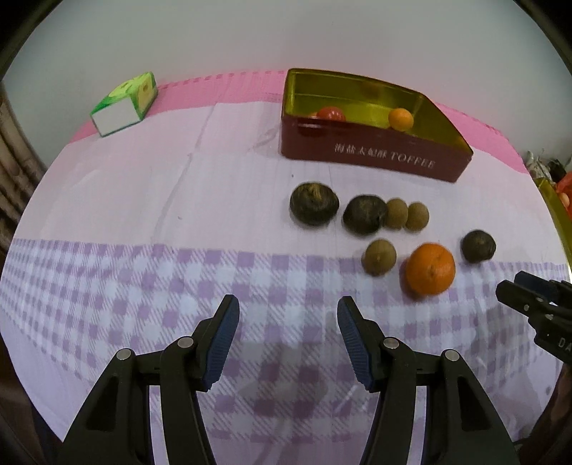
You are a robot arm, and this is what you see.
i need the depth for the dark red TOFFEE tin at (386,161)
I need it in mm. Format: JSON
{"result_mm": 213}
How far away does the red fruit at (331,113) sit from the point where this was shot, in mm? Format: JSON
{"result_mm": 184}
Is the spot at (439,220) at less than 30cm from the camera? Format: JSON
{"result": true}
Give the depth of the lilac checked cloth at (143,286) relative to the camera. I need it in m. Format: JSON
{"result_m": 0.150}
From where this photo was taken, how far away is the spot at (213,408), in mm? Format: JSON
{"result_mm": 112}
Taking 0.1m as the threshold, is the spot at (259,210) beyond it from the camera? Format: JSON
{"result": true}
